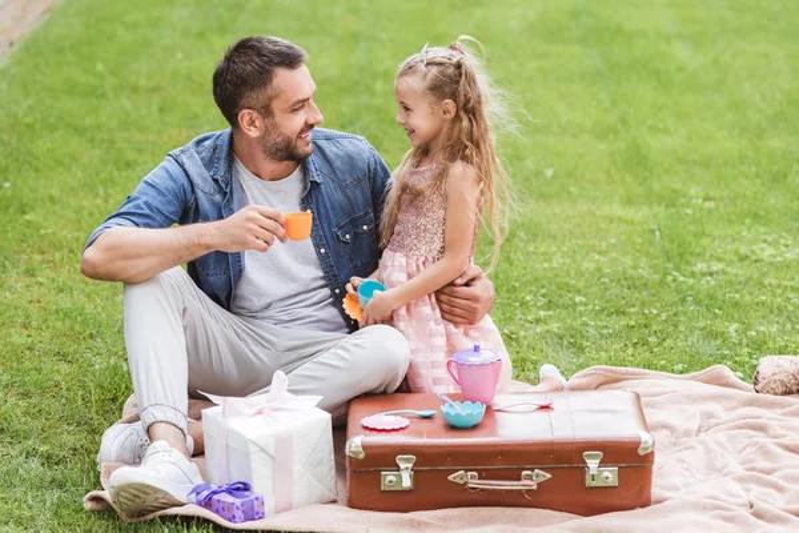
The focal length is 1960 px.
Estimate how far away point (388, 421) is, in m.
5.972
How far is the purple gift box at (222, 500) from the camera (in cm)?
576.6
